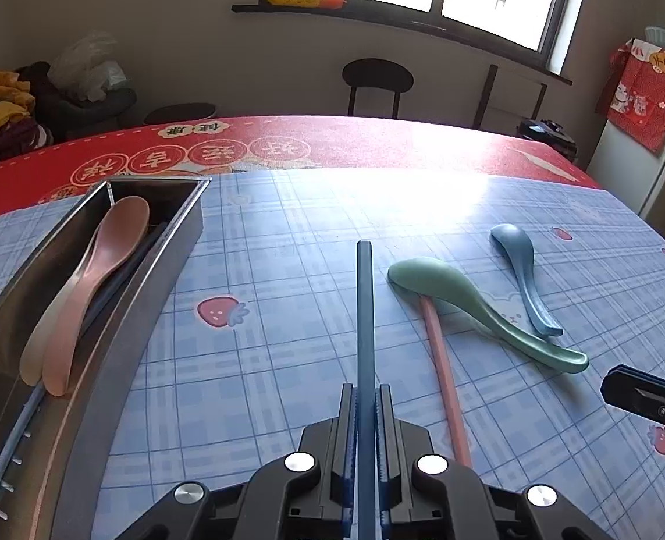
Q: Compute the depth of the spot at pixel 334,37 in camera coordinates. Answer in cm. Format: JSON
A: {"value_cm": 104.2}
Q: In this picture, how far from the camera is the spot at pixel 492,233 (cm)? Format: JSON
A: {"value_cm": 29.7}
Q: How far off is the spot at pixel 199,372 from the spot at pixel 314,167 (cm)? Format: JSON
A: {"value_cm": 25.9}
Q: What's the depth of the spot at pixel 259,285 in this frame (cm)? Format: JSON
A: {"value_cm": 22.1}
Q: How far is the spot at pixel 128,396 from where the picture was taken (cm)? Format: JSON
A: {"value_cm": 15.0}
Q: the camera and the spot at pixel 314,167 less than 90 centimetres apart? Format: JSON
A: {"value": true}
